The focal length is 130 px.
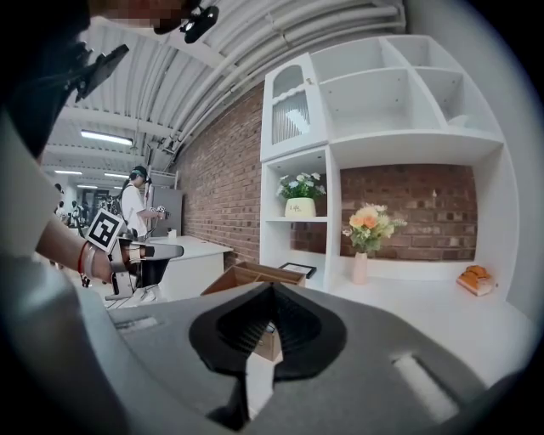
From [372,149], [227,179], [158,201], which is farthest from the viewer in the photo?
[158,201]

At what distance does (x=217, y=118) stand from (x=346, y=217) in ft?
7.008

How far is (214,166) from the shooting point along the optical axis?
143.4cm

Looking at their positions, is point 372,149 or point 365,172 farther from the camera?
point 365,172

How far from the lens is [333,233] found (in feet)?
1.289

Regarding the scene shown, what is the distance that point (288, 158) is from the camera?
0.476 metres

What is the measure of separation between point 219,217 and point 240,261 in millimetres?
532

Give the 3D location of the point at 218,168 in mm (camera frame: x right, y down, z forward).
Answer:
(-634, -571, 1380)

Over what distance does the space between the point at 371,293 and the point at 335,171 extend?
46.6 centimetres

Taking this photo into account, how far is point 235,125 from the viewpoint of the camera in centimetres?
124.8

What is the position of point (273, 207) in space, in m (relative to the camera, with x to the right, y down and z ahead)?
(0.004, -0.044, 0.578)

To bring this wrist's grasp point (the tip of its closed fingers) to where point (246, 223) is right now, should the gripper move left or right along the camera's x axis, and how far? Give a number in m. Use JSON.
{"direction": "left", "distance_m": 0.206}

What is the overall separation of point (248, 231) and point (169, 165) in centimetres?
366.2

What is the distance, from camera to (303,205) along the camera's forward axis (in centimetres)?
48.2

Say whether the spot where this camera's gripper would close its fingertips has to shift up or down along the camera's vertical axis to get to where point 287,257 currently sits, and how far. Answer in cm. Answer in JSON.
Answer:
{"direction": "down", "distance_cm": 16.8}

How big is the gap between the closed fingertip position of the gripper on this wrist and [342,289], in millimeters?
437

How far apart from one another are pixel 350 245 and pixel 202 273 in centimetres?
104.0

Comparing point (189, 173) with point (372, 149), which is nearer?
point (372, 149)

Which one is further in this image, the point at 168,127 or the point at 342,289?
the point at 168,127

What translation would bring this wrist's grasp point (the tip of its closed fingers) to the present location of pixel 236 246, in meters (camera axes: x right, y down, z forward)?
(-0.318, 0.216, 1.024)

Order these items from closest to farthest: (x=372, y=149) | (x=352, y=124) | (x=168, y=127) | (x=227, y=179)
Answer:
(x=372, y=149), (x=352, y=124), (x=227, y=179), (x=168, y=127)

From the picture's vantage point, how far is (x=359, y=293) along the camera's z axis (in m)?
0.348

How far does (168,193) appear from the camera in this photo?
1.793 m

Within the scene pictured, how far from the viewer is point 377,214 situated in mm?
331

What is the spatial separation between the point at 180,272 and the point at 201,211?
1021 mm

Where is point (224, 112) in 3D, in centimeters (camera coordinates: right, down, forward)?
(-66.5, -147.4, 144.2)

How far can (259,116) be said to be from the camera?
102.8 cm
